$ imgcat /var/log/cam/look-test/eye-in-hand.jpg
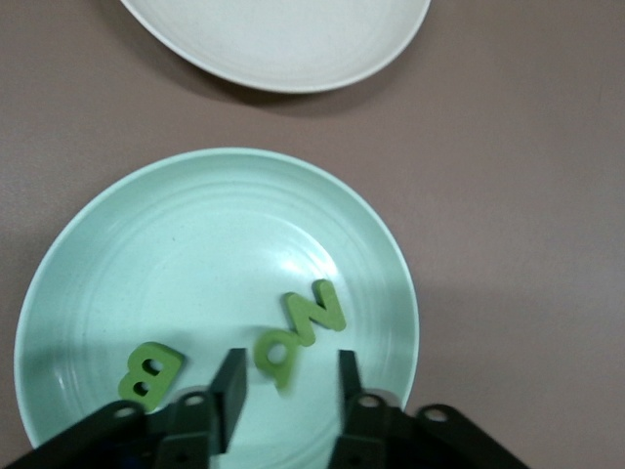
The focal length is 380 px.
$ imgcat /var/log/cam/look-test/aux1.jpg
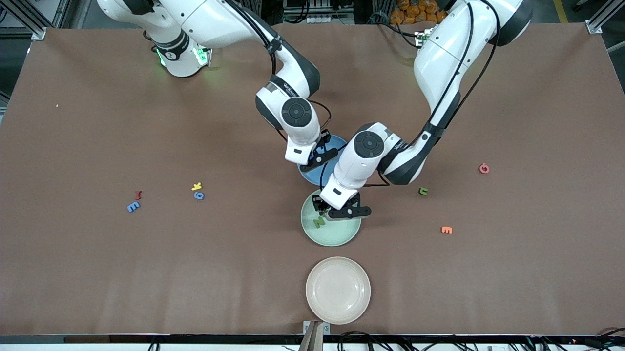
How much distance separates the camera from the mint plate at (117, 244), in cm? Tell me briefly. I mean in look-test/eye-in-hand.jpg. The mint plate at (117, 244) sits about 18.8 cm away.
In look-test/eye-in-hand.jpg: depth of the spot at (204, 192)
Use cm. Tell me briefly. That's 20.1 cm.
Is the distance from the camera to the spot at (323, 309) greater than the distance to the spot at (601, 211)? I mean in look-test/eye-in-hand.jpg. no
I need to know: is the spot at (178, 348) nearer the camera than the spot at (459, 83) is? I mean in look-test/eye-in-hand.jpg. yes
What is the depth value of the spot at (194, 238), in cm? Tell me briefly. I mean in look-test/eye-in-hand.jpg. Around 20.6 cm.
